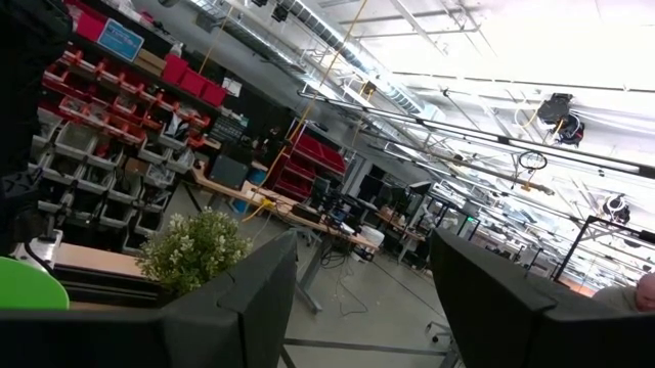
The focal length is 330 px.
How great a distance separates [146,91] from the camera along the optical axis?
1871 mm

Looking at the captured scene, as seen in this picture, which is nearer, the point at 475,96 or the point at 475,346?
the point at 475,346

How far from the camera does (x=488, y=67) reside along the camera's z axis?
3682 millimetres

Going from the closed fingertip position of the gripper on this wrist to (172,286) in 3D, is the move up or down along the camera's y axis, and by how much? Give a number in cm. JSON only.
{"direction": "down", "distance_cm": 14.1}

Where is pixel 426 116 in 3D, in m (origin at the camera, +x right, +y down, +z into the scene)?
(1.488, -1.066, 5.058)

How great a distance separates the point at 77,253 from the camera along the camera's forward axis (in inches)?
24.88

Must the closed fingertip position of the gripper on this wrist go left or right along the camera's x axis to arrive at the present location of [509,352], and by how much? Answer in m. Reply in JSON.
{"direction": "right", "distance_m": 0.025}

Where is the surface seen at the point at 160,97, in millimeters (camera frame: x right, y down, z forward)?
(-984, -509, 1896)

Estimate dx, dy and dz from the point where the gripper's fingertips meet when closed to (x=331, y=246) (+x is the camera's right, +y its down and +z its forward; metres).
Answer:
(0.002, 0.506, 2.686)

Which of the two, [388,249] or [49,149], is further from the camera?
[388,249]

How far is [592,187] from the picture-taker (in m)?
4.313

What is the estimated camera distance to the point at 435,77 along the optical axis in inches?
174.45

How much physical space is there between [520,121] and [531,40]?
1201 mm

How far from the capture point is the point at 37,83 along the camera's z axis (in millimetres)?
402

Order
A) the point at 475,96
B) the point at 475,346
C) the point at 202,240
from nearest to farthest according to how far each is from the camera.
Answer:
1. the point at 475,346
2. the point at 202,240
3. the point at 475,96

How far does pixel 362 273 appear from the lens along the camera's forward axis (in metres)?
4.301

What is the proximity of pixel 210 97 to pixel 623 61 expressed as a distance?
3.252 metres

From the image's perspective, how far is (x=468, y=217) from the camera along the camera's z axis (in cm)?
500.2

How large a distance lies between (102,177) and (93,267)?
1.585m

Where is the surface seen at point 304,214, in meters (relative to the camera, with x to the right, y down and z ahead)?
(-0.194, 0.224, 2.546)

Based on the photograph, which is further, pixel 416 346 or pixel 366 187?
pixel 366 187

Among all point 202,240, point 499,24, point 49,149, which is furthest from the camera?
point 499,24

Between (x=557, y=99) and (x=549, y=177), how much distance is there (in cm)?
139.1

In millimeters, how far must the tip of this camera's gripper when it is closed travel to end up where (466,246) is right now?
33

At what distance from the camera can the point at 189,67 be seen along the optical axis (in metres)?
1.942

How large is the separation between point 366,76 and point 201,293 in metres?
4.927

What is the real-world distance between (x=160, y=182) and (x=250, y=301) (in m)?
2.191
